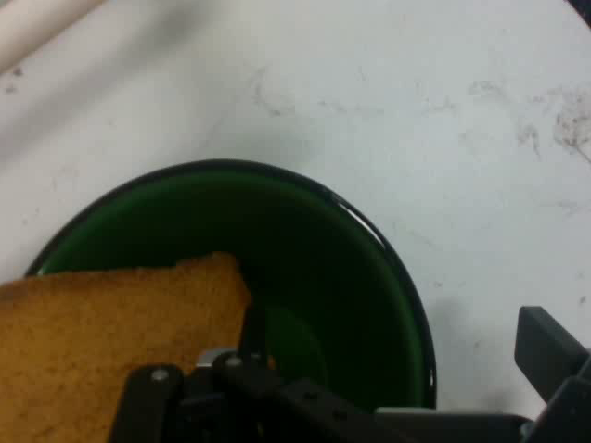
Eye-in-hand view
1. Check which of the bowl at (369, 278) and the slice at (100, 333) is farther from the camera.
the bowl
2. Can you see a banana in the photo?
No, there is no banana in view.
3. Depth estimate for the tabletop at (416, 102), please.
~287 millimetres
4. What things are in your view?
A green bowl, an orange-brown bread-like piece, a pale rod, a white surface and black gripper parts.
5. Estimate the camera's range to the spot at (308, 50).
~292 millimetres
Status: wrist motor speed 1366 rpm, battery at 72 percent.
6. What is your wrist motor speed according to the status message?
The wrist motor speed is 1366 rpm.
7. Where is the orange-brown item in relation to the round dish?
The orange-brown item is in the dark green bowl, partly sticking out over its rim.
